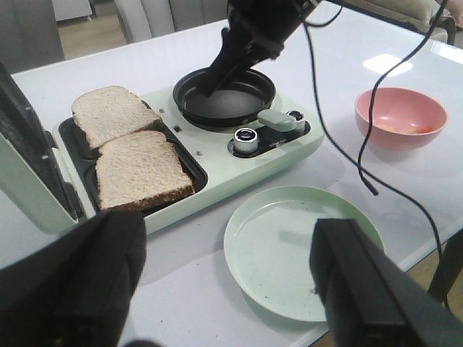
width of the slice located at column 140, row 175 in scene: 101 mm.
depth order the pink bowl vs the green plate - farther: The pink bowl.
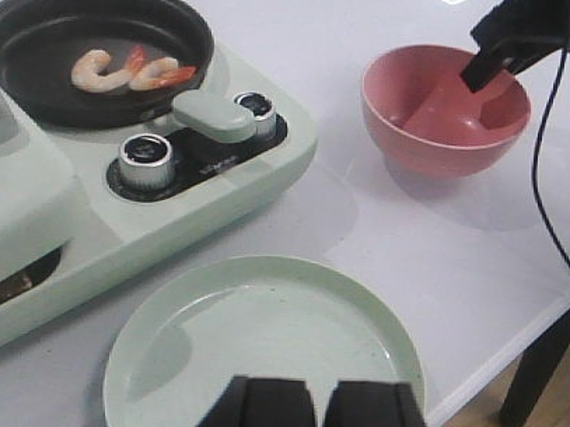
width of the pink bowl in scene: 126 mm.
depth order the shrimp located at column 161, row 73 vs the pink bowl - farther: The pink bowl.
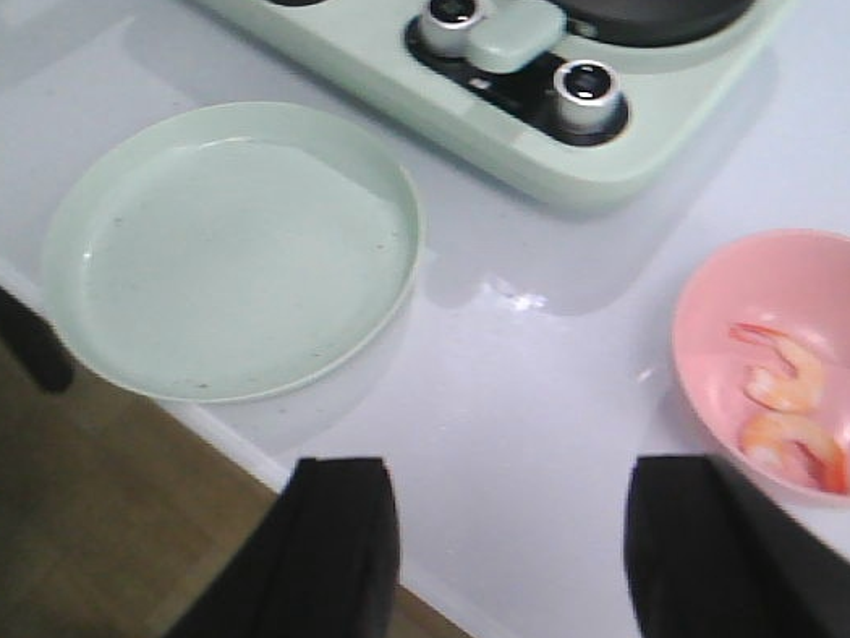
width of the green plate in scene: 184 mm.
